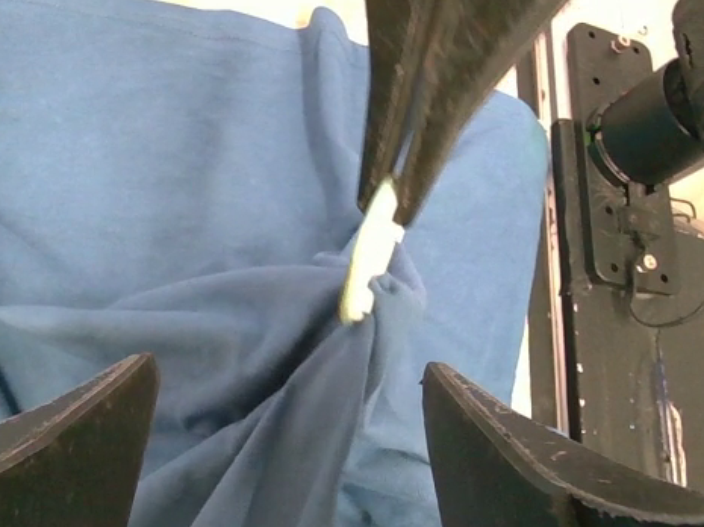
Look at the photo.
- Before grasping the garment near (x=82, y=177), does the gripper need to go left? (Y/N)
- Y.
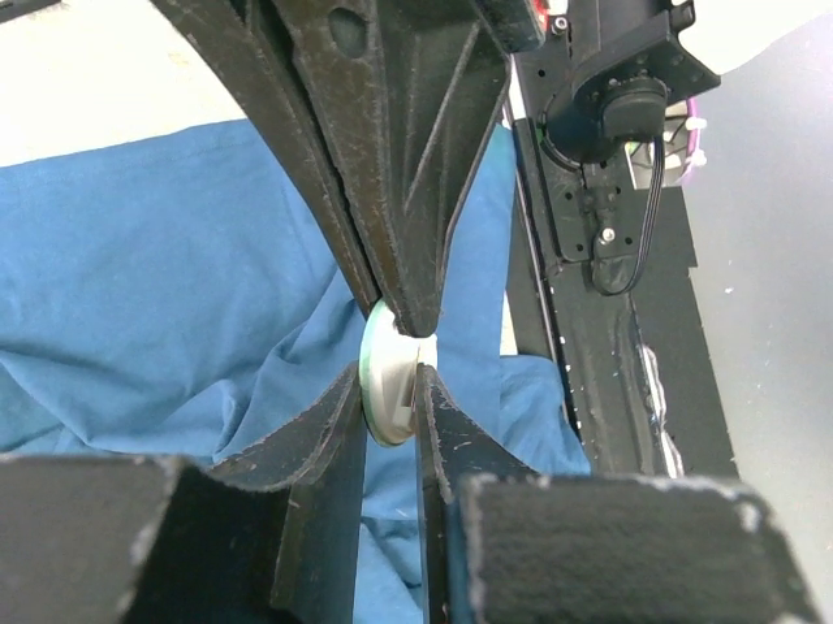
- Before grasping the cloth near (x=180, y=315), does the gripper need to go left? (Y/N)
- Y.
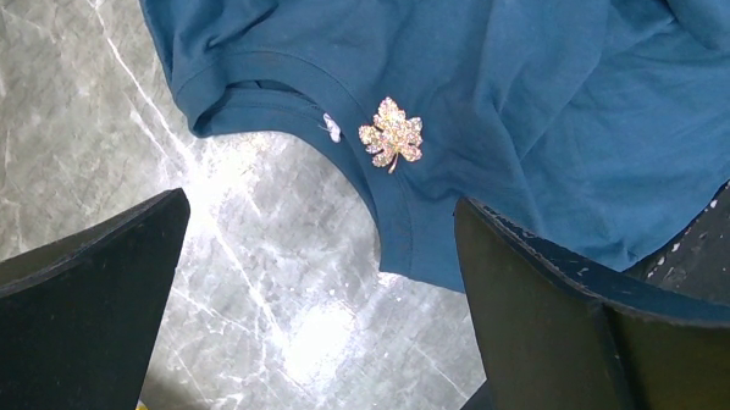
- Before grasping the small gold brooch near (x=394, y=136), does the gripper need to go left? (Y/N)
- N.
